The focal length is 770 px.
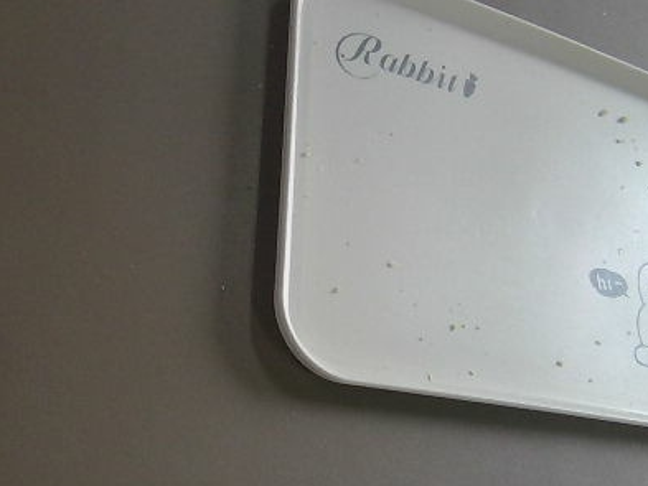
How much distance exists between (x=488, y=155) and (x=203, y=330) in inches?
7.58

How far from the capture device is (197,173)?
13.03 inches

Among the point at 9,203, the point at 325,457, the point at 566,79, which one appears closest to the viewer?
the point at 9,203

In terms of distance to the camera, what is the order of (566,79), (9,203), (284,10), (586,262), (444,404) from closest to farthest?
1. (9,203)
2. (444,404)
3. (284,10)
4. (586,262)
5. (566,79)

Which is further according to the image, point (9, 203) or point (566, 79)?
point (566, 79)

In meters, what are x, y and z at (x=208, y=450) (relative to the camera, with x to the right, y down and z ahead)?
(-0.045, 0.081, 0.293)

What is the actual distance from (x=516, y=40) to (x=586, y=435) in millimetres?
224

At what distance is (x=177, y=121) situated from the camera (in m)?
0.34

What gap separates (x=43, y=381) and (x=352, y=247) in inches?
5.89

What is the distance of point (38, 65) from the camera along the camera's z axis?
313 mm

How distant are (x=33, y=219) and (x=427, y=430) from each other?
0.627ft

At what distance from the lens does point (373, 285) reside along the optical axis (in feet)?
1.16

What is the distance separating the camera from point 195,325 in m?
0.31

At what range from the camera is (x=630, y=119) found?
1.594 ft

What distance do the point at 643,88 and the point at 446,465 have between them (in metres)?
0.29

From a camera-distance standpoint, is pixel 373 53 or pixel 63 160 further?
pixel 373 53

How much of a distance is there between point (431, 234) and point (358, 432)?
0.11 meters

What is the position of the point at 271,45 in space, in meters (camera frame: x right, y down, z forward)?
(-0.025, -0.094, 0.374)

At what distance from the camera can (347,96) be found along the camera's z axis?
384 mm

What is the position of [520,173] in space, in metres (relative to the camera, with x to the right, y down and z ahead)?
(0.106, -0.037, 0.424)

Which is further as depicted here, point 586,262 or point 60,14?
point 586,262

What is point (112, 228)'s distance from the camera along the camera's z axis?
305 mm

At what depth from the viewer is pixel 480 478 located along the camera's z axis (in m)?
0.35
